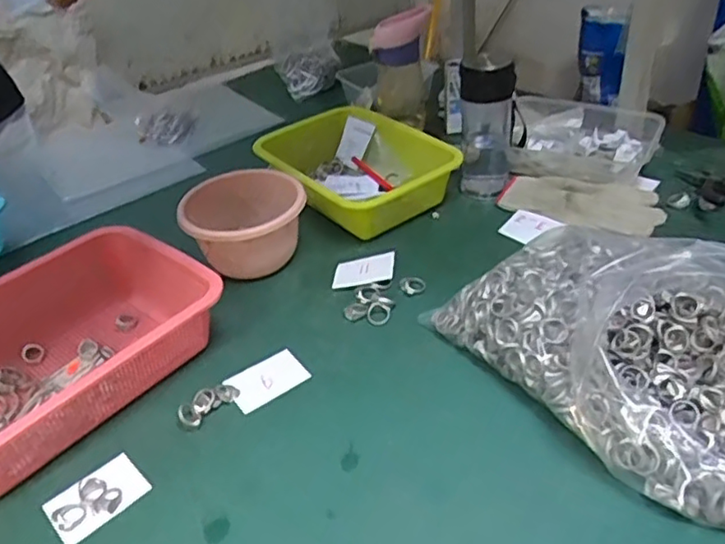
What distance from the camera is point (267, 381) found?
0.63 meters

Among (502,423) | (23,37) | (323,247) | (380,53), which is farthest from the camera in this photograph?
(23,37)

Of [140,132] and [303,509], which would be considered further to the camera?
[140,132]

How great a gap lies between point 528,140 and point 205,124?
0.61 metres

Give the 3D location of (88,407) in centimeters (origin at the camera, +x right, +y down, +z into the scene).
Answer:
(-26.9, 13.3, 61.7)

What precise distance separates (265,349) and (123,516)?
0.709 ft

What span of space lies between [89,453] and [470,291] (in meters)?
0.40

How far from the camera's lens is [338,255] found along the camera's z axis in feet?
2.69

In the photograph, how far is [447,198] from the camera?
0.91 m

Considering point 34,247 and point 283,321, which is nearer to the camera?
point 283,321

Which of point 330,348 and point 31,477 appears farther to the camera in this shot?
point 330,348

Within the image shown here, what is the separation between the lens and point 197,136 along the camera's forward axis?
3.856ft

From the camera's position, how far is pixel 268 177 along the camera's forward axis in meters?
0.81

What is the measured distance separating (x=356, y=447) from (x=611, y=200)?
1.631 feet

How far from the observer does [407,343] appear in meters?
0.67

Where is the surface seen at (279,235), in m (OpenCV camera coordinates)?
(-0.099, -0.043, 0.743)

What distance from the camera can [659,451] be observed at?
1.567ft

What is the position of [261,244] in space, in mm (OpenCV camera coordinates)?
(-119, -33, 746)

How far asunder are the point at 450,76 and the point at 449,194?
0.26 metres

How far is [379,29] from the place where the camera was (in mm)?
1011

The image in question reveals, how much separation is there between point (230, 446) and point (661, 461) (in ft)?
1.17

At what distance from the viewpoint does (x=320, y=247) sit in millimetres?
846

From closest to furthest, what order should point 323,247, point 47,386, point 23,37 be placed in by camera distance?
point 47,386
point 323,247
point 23,37
